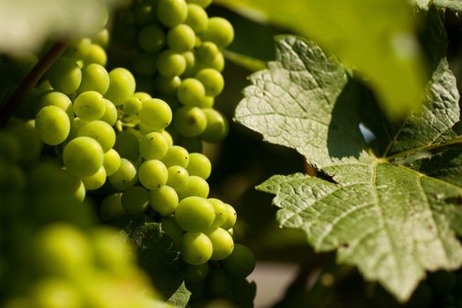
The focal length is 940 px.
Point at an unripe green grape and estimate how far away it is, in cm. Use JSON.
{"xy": [53, 125], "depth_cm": 30.9}
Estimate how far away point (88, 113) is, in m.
0.320
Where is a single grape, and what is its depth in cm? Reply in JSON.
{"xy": [83, 157], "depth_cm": 29.5}
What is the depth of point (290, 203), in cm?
34.8
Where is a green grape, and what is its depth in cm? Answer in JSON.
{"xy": [61, 249], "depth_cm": 21.3}
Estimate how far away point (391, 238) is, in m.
0.321
